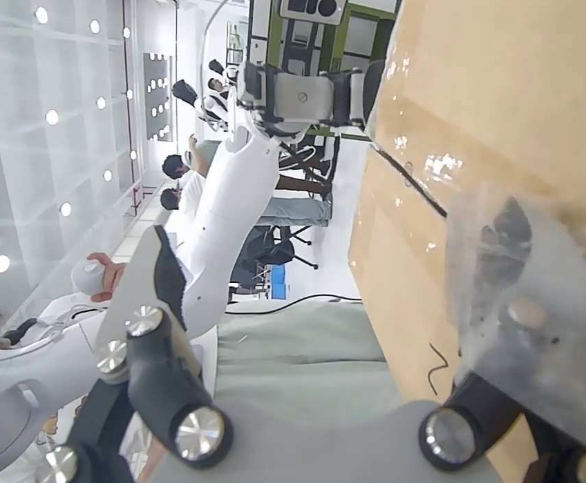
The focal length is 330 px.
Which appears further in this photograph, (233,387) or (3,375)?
(233,387)

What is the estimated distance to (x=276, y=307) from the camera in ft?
2.714

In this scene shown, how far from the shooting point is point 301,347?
29.46 inches

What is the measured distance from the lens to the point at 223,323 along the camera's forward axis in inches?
30.29

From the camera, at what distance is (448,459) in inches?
2.07

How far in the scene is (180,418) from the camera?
0.068 m

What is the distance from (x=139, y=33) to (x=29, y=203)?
3.479 metres

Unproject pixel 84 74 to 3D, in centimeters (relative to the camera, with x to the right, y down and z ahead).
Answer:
(-340.6, -270.6, 541.7)

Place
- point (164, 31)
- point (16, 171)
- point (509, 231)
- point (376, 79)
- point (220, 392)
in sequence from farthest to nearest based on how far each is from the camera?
point (164, 31), point (16, 171), point (220, 392), point (376, 79), point (509, 231)

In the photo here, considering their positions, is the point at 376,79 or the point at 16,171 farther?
the point at 16,171

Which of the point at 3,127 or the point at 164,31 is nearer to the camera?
the point at 3,127

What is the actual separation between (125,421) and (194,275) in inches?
16.43

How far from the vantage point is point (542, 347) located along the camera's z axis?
0.065 metres

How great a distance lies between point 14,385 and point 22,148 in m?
5.560

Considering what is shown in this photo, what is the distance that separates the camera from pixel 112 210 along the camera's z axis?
6.518 meters

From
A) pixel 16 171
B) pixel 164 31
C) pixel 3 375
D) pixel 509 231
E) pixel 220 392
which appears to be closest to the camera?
pixel 509 231

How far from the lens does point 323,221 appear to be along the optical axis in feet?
10.884

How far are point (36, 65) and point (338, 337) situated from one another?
19.382ft

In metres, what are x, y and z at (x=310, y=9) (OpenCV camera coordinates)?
(0.012, -0.215, 0.283)

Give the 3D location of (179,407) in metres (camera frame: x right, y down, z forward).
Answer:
(-0.022, 0.032, 0.069)

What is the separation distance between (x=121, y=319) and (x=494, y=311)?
95 mm

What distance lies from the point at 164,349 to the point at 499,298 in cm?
7.8

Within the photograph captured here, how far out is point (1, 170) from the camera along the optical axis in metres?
4.429
